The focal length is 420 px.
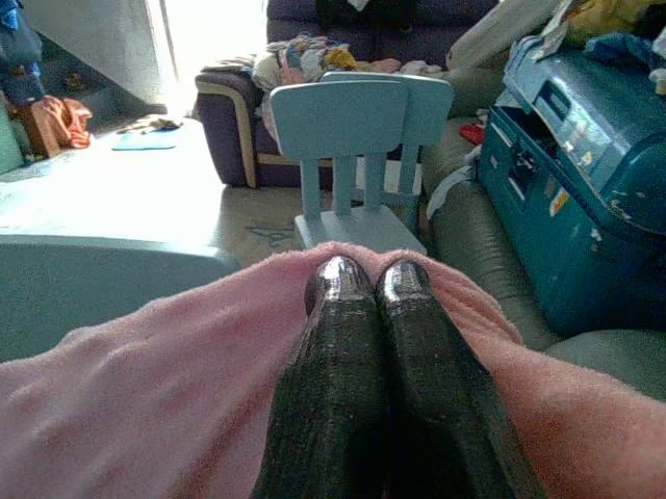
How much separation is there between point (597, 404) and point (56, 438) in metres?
0.114

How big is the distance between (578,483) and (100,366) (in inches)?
4.20

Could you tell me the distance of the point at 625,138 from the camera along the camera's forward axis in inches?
19.67

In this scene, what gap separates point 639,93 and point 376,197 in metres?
0.751

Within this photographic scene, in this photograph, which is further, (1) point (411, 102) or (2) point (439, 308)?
(1) point (411, 102)

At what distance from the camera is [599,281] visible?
1.712 ft

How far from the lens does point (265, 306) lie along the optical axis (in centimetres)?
11.1

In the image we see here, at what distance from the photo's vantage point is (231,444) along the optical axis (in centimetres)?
8.9

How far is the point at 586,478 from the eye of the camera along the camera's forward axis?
0.067 m

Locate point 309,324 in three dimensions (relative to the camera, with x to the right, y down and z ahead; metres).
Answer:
(-0.004, 0.014, 0.070)

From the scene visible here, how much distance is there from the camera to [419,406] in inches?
2.27

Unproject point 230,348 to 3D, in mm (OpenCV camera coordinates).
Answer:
(-26, 26, 105)

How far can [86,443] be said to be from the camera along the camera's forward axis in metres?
0.096

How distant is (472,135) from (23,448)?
135.6 cm

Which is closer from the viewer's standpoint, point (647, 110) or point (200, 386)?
point (200, 386)

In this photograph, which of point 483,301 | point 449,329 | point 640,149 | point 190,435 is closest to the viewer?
point 449,329

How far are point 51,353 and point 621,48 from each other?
0.837 meters

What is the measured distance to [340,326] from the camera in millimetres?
66

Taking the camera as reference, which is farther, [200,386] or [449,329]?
[200,386]

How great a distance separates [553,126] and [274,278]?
700 mm

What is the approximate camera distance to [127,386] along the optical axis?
0.334ft

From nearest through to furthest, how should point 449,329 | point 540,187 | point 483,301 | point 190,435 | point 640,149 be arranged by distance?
point 449,329
point 190,435
point 483,301
point 640,149
point 540,187

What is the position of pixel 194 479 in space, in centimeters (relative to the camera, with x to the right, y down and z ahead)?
(-2.8, 4.7, 8.4)
